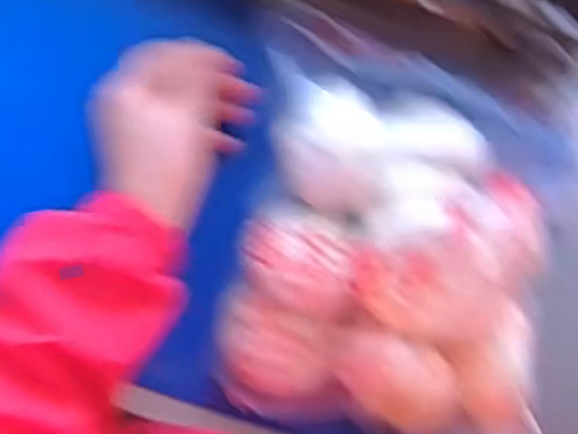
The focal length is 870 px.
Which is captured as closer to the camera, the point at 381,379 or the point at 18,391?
the point at 18,391

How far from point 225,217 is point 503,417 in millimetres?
219

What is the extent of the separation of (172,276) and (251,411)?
0.115 meters

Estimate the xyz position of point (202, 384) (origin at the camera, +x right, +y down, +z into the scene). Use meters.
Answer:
(-0.057, 0.110, 0.573)

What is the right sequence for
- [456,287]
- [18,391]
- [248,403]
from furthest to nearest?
[248,403] → [456,287] → [18,391]

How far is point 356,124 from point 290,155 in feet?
0.156

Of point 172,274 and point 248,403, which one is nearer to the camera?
point 172,274

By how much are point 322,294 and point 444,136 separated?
0.419 feet

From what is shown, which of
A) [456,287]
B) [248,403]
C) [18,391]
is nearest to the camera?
[18,391]

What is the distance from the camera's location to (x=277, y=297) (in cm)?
54.6

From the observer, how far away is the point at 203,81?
55.3cm

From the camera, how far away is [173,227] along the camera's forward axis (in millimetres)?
520

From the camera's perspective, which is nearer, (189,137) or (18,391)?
(18,391)

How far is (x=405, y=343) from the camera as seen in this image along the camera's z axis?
20.33 inches

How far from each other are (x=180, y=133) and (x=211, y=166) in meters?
0.031

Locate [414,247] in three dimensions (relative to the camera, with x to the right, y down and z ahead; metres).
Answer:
(0.075, 0.018, 0.516)

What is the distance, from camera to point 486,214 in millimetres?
523

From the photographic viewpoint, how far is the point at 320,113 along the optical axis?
0.545m

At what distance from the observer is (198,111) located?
55.0cm

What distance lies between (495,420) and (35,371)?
0.278 m

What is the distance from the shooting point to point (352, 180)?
0.532m

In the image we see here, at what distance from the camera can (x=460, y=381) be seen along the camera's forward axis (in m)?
0.533

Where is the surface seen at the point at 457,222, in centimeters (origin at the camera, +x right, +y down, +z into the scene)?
(10.0, 0.3, 51.0)
